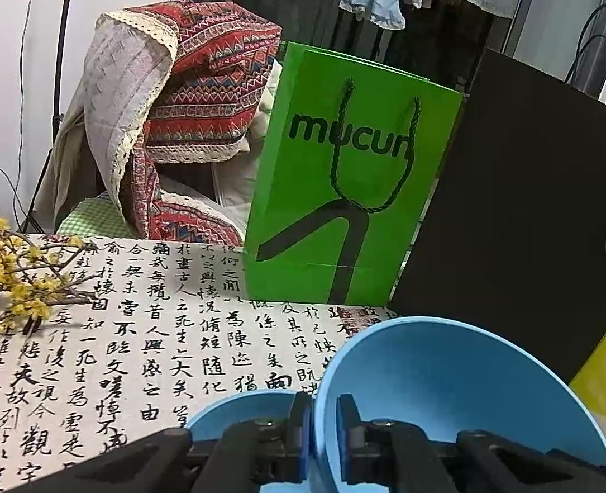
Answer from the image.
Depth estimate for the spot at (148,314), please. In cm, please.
The spot at (148,314) sits about 41.3 centimeters away.
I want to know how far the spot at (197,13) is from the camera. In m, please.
0.827 meters from the camera.
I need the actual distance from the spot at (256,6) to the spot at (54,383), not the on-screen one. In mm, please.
About 1754 millimeters, straight-line.
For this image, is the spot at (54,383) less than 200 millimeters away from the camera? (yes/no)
no
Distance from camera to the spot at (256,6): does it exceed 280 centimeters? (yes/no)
no
